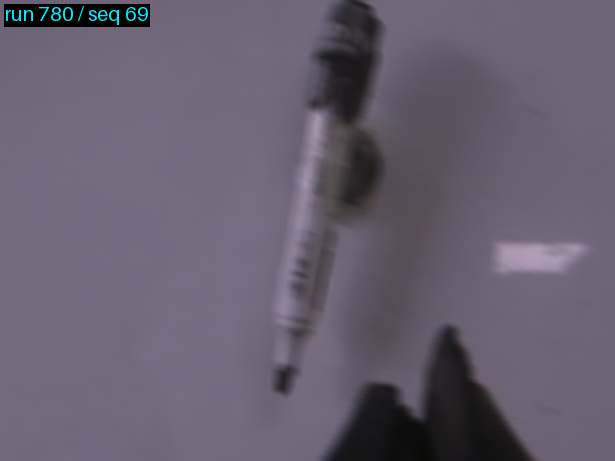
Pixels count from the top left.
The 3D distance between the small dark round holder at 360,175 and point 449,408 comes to 0.25 m.
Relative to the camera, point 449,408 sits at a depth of 0.11 m.
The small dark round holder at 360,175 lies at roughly 0.35 m from the camera.
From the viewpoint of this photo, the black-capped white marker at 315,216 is 0.34 m away.
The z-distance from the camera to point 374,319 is 0.36 m.
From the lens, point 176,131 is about 0.38 m away.
